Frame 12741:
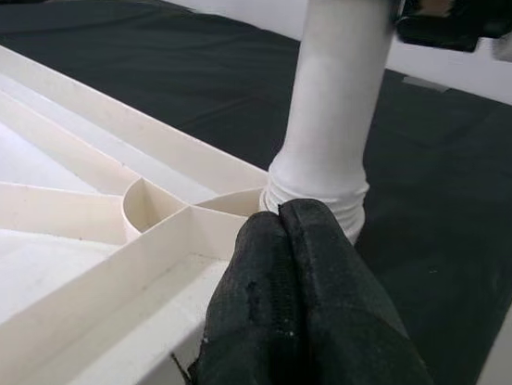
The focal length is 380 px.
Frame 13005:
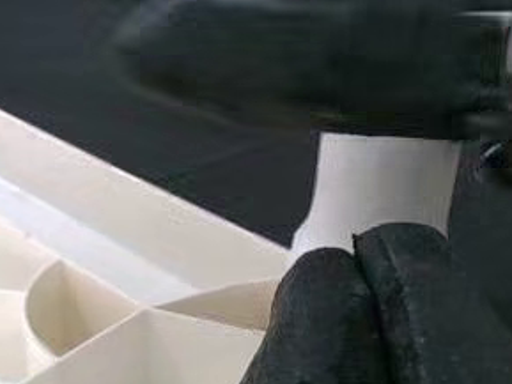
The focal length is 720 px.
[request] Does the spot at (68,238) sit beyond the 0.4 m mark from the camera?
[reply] no
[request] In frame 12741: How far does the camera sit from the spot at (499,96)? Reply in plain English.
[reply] The z-distance from the camera to the spot at (499,96) is 0.490 m.
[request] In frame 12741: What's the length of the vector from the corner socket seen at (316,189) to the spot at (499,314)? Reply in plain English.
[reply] The real-world distance between the corner socket seen at (316,189) and the spot at (499,314) is approximately 0.115 m.
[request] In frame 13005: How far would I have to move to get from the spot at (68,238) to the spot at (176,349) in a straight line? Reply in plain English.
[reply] The vector from the spot at (68,238) to the spot at (176,349) has a length of 0.079 m.
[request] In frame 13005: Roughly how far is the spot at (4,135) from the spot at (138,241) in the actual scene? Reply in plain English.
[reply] As the crow flies, the spot at (4,135) to the spot at (138,241) is 0.082 m.
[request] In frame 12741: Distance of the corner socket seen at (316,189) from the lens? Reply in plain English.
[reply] The z-distance from the camera to the corner socket seen at (316,189) is 0.173 m.
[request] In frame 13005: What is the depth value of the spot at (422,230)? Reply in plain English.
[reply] From the lens, the spot at (422,230) is about 0.088 m away.
